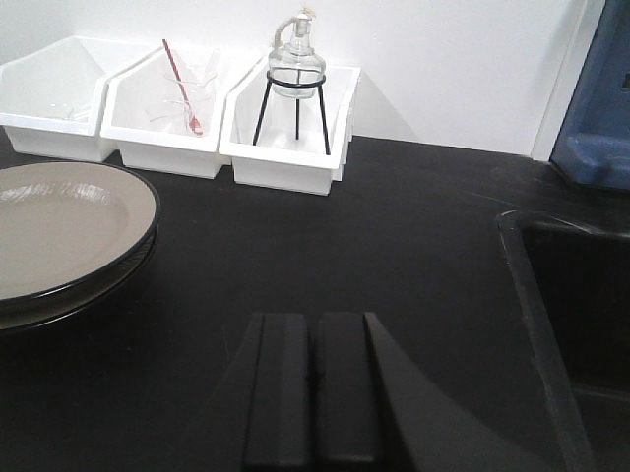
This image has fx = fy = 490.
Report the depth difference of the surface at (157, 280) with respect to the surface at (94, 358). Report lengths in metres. 0.08
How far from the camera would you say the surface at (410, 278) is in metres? 0.52
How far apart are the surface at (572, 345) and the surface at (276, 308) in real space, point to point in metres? 0.48
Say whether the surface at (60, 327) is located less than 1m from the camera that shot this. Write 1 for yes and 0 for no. 1
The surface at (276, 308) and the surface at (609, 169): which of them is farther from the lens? surface at (609, 169)
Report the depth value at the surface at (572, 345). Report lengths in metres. 0.71
